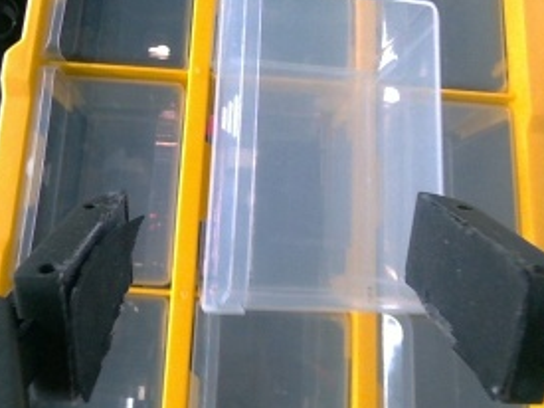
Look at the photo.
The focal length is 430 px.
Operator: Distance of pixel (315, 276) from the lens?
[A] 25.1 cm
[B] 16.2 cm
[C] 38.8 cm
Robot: B
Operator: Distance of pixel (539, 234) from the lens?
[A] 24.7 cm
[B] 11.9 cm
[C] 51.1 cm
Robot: A
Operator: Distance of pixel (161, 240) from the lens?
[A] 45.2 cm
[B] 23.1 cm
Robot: B
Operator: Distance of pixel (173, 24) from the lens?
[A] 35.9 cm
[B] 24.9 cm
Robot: B
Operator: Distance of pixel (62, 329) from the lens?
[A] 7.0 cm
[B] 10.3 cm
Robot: A
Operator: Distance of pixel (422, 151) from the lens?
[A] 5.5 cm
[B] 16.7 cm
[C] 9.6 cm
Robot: B
